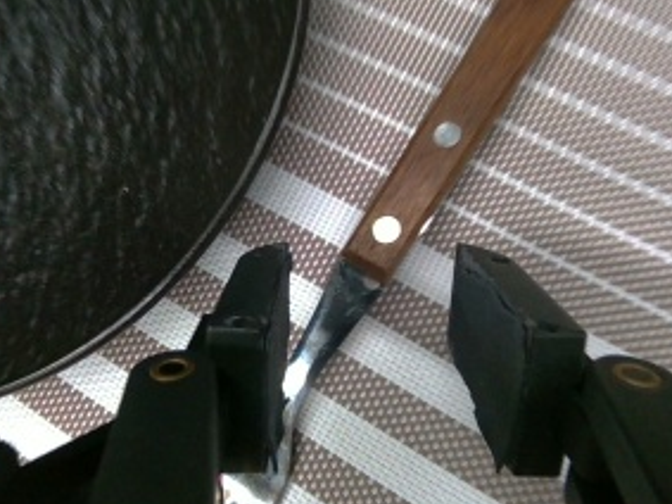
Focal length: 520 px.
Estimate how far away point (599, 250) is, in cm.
12.8
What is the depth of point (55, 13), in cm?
14.8
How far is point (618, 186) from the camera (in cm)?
13.0
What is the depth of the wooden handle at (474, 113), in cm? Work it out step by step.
Actual span ≈ 1.5 cm
Endpoints: (441, 92), (493, 125)
Span in pixels = sqrt((493 - 441)^2 + (125 - 92)^2) = 62 px
Distance = focal length * actual span / span in pixels = 520 * 1.5 / 62 = 12.6 cm
